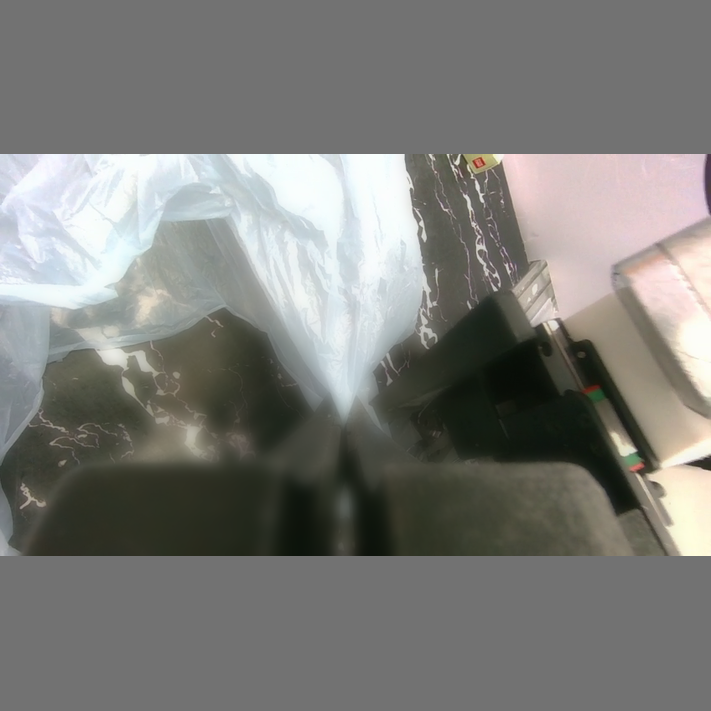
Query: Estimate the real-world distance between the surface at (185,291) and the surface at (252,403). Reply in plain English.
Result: roughly 8.8 cm
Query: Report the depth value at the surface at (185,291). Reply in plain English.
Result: 22.5 cm or so.
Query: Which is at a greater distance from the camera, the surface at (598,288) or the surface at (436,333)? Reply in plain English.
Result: The surface at (598,288) is the farther one.
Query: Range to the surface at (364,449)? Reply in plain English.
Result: Around 8.8 cm.
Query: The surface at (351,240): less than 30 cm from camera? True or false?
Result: true
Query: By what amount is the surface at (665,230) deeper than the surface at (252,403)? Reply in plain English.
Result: By about 19.5 cm.
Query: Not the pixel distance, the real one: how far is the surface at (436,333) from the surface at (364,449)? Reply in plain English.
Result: That's roughly 32.8 cm.
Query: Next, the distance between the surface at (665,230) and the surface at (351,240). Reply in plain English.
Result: Estimated: 52.1 cm.
